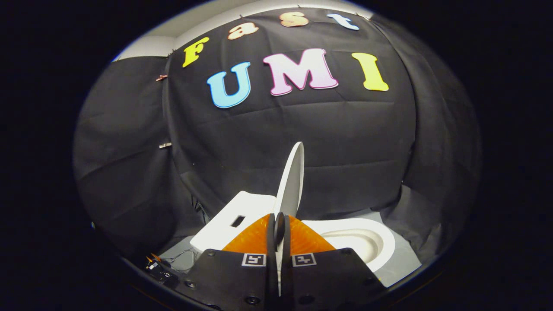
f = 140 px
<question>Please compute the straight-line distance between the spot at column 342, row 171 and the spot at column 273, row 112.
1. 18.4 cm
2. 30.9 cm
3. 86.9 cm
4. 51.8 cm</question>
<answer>4.</answer>
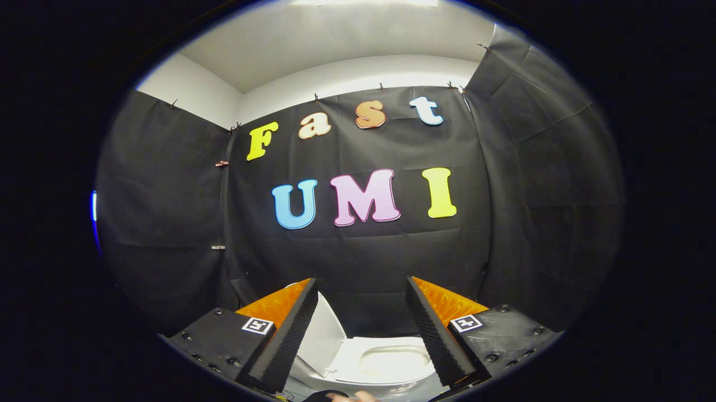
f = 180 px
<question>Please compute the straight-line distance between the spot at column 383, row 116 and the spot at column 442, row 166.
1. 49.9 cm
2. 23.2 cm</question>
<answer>1.</answer>
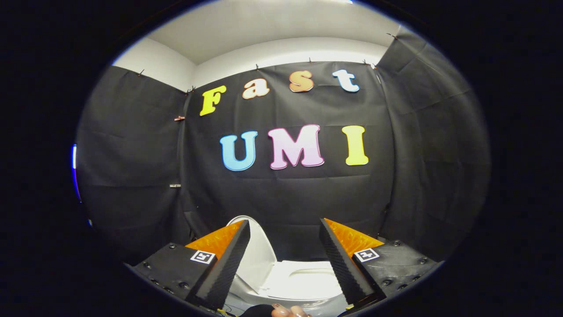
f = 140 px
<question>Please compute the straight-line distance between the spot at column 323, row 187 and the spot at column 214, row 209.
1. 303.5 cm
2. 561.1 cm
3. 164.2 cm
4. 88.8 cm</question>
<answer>4.</answer>
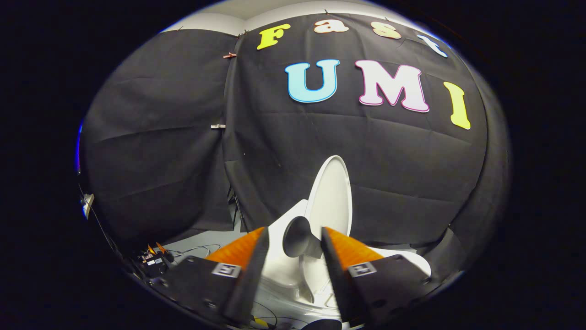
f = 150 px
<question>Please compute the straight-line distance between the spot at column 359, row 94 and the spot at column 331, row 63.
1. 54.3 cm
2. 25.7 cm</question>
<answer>2.</answer>
